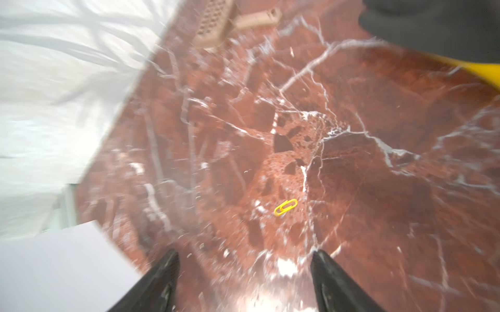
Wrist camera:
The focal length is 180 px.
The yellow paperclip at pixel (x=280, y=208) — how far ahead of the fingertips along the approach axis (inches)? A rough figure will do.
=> About 4 in, forward only.
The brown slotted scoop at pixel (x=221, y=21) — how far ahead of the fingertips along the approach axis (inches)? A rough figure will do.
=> About 13 in, forward only.
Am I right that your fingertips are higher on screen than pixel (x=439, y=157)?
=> No.
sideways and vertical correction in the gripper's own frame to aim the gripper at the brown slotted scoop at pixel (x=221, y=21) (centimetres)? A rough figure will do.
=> You'd move 4 cm left and 15 cm up.
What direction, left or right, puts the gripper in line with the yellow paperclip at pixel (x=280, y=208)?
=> Right, no doubt.
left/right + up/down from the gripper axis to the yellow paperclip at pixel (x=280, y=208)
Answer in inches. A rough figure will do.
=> The gripper should go 2 in right and 2 in down.
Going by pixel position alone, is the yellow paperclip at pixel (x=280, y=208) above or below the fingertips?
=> The yellow paperclip at pixel (x=280, y=208) appears above the fingertips in the photo.
